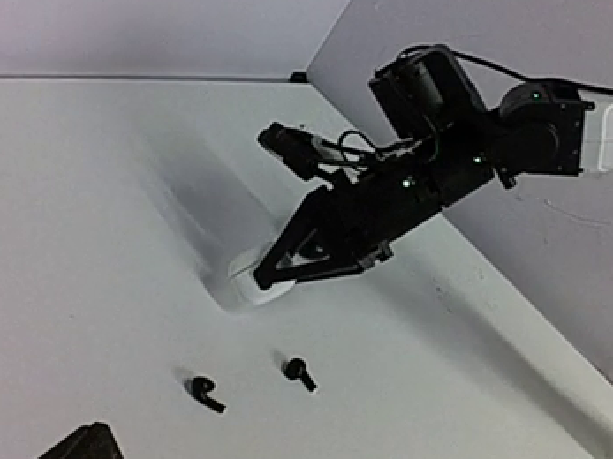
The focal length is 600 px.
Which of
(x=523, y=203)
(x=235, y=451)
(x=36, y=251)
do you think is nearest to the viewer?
(x=235, y=451)

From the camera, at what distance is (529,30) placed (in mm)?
763

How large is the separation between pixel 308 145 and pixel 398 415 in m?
0.248

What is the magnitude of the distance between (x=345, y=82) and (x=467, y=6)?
0.803 ft

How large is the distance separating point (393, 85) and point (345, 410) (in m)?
0.266

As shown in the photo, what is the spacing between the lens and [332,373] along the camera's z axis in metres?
0.517

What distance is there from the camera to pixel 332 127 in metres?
0.882

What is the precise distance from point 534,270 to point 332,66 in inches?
18.34

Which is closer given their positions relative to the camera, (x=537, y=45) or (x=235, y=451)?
(x=235, y=451)

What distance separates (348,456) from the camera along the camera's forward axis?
45.5 cm

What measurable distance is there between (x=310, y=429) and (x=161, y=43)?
513 millimetres

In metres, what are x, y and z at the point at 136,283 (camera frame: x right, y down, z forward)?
(-0.139, 0.045, 0.480)

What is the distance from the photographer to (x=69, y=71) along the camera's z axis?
660 millimetres

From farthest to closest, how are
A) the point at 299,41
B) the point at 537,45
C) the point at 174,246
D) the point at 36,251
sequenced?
1. the point at 299,41
2. the point at 537,45
3. the point at 174,246
4. the point at 36,251

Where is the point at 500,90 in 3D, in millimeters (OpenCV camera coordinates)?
(274, -195, 804)

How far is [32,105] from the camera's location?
56.7 cm

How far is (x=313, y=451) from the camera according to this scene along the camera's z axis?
44.3 cm

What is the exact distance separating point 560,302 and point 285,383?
1.651 feet

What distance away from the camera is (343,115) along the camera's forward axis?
3.216 ft

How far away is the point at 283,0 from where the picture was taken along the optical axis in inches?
32.41

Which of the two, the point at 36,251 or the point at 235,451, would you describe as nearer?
the point at 235,451

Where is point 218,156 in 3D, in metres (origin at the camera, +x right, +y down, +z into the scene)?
(-0.100, -0.082, 0.675)

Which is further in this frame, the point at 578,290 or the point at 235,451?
the point at 578,290
